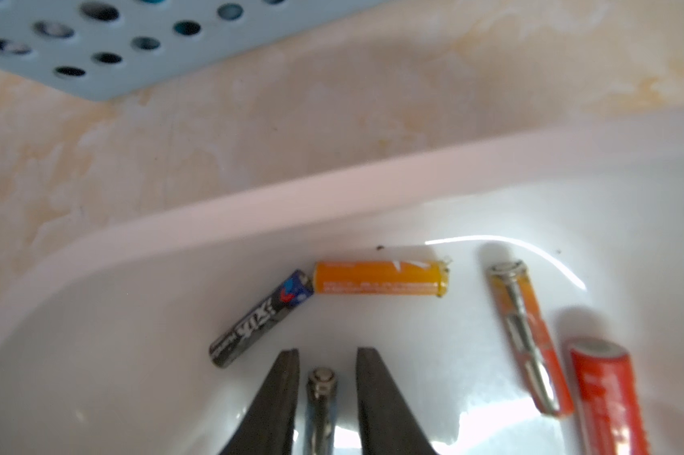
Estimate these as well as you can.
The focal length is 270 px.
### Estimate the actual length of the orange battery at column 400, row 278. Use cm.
4.4 cm

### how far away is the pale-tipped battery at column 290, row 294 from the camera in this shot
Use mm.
96 mm

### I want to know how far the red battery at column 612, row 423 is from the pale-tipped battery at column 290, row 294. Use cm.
10.3 cm

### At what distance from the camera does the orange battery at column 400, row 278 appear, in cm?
8.8 cm

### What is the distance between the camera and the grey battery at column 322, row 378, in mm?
96 mm

